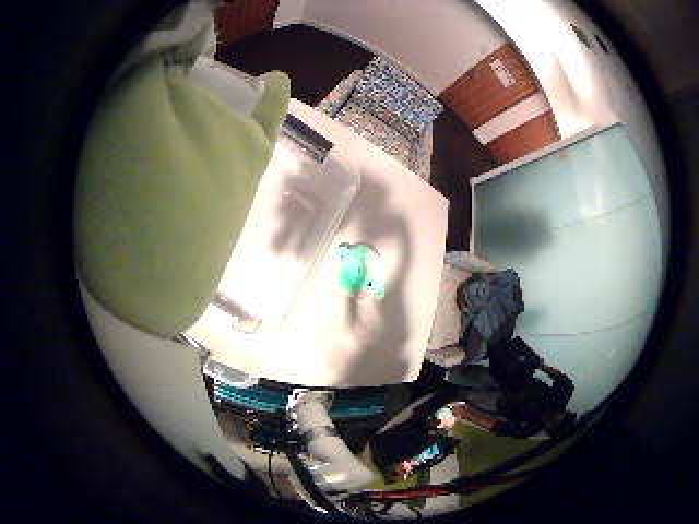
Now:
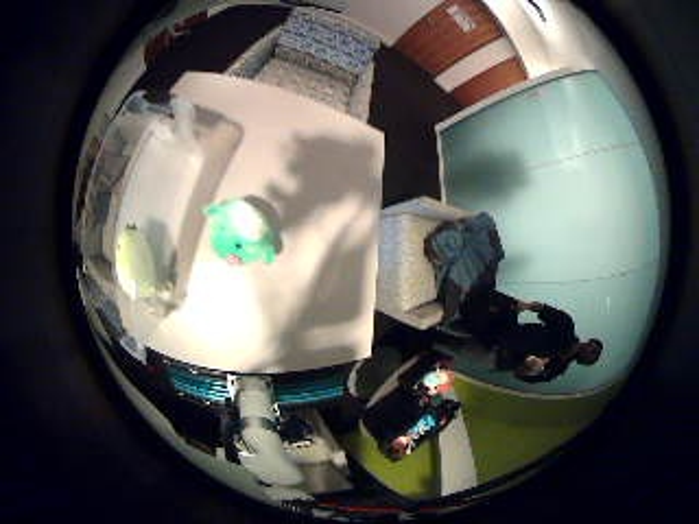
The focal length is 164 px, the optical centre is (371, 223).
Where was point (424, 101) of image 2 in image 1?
[462, 154]
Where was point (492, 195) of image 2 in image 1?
[518, 250]
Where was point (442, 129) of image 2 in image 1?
[477, 183]
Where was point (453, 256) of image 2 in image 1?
[480, 306]
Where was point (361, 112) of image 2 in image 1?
[424, 171]
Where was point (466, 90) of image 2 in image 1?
[500, 145]
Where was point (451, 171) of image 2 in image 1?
[482, 224]
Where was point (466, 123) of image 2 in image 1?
[501, 179]
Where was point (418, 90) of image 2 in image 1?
[457, 143]
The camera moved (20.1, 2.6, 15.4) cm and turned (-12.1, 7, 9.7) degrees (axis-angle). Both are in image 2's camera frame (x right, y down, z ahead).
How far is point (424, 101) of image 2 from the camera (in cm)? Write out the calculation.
In image 1: (462, 154)
Lens distortion: too large to triangulate
Estimated depth ~ 249.8 cm
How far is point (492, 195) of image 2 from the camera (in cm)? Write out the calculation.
In image 1: (518, 250)
Lens distortion: too large to triangulate
Estimated depth ~ 161.7 cm
